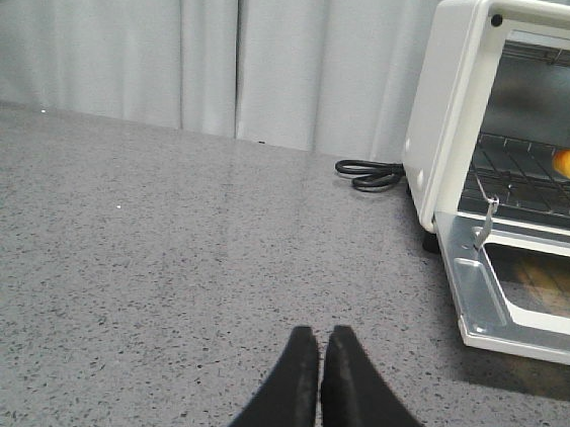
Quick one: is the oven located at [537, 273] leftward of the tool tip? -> No.
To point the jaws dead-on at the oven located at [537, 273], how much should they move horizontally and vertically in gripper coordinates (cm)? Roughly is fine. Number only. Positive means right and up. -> (18, -12)
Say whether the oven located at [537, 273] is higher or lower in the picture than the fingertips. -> Higher.
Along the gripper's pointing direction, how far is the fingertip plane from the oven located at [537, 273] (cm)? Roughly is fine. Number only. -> 27
